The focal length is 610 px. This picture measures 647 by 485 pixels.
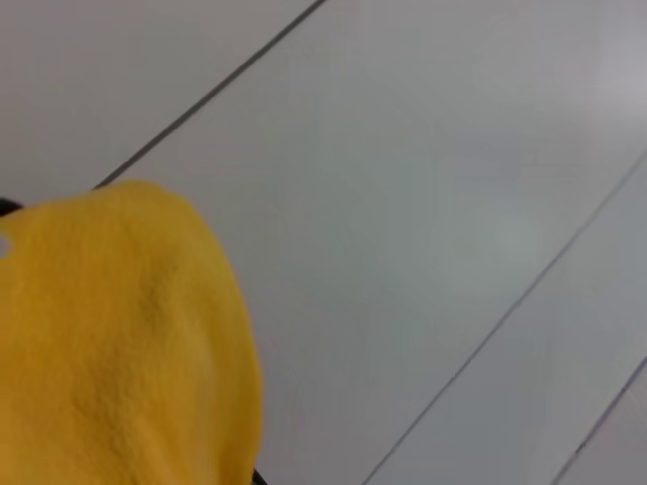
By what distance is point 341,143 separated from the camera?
43.8 centimetres

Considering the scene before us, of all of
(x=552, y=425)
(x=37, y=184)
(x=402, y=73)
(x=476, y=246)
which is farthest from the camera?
(x=552, y=425)

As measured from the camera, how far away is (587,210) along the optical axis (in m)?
0.687

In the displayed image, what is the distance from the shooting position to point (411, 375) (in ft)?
1.910

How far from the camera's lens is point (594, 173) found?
2.193 ft

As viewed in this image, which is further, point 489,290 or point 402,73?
point 489,290

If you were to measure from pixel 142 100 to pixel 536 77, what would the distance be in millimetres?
362

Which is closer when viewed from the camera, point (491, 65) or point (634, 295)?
point (491, 65)

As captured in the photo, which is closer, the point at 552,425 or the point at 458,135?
the point at 458,135

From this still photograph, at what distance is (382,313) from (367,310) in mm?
20

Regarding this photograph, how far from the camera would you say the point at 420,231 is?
0.522 metres

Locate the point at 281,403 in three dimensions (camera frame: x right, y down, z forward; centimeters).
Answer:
(-2.8, 12.5, 48.6)

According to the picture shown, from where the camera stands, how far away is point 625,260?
791mm

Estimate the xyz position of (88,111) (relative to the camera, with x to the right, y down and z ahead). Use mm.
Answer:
(-121, -71, 329)

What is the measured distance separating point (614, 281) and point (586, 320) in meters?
0.064

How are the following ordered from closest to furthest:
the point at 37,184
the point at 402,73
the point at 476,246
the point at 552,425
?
the point at 37,184, the point at 402,73, the point at 476,246, the point at 552,425

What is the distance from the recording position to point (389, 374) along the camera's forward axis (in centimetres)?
56.0

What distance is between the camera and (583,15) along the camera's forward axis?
0.561 meters

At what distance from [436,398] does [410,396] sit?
41 millimetres

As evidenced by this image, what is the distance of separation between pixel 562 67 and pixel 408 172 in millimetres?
200

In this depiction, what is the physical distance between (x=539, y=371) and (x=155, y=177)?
0.563 m

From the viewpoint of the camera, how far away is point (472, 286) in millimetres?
596

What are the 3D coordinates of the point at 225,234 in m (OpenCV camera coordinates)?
(-0.059, -0.007, 0.402)
